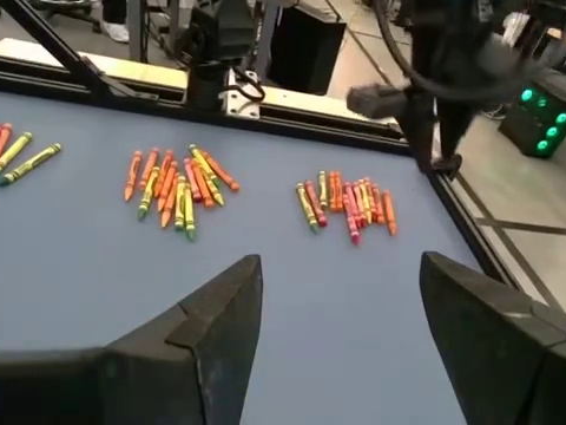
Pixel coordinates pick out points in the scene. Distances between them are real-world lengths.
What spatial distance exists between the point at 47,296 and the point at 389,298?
312mm

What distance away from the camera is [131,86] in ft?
1.958

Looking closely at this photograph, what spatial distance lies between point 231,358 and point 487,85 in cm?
30.5

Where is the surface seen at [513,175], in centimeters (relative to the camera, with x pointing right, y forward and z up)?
(168.1, 269.5, 27.2)

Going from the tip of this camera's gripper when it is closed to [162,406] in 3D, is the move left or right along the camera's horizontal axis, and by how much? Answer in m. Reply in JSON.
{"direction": "left", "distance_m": 0.032}

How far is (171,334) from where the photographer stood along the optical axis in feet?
0.211

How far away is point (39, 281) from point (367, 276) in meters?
0.306

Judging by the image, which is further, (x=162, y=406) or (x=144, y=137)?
(x=144, y=137)

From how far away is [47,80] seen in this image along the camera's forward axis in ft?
1.839

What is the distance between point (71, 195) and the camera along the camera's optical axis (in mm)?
415

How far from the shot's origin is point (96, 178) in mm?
443

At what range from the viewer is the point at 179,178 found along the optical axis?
45.8cm

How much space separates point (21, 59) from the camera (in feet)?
1.915

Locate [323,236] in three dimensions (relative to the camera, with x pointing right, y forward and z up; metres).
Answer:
(0.048, 0.447, -0.028)

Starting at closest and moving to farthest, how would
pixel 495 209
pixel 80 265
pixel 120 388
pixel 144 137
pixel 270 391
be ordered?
1. pixel 120 388
2. pixel 270 391
3. pixel 80 265
4. pixel 144 137
5. pixel 495 209

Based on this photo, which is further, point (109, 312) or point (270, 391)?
point (109, 312)

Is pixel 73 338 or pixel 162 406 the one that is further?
pixel 73 338

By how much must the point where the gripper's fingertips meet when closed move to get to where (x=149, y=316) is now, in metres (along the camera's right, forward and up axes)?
(-0.127, 0.217, -0.069)

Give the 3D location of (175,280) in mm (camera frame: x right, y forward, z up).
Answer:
(-98, 359, -62)

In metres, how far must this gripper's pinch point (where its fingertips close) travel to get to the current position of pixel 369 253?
0.345

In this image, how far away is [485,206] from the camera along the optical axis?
2280mm

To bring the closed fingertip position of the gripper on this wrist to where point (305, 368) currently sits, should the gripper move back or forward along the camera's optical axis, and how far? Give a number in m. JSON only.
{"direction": "forward", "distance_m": 0.208}

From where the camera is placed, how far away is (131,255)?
37.1 cm

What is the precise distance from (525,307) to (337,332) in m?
0.295

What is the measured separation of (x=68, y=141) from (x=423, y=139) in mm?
420

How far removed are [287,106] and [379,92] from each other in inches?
13.75

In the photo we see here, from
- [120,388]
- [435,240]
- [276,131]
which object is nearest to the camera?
[120,388]
